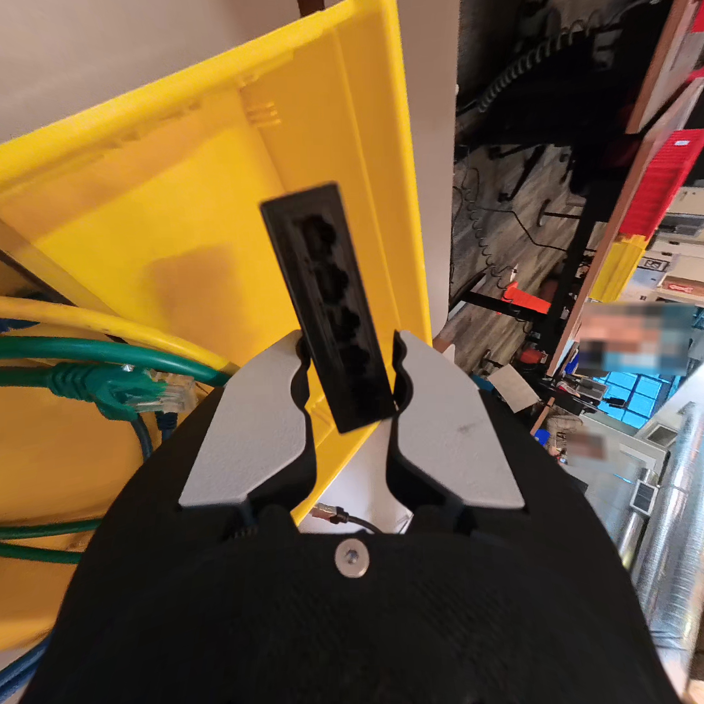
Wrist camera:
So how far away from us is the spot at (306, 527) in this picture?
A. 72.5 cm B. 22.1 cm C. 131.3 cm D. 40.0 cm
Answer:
D. 40.0 cm
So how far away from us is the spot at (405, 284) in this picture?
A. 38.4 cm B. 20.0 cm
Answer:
B. 20.0 cm
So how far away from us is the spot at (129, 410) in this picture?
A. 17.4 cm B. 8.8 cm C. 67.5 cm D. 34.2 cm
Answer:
B. 8.8 cm
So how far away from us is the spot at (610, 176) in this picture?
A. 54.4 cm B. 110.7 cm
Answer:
B. 110.7 cm
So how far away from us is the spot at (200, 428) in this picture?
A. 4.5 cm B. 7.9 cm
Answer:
B. 7.9 cm
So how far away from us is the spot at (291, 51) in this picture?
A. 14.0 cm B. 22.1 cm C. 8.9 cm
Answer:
C. 8.9 cm
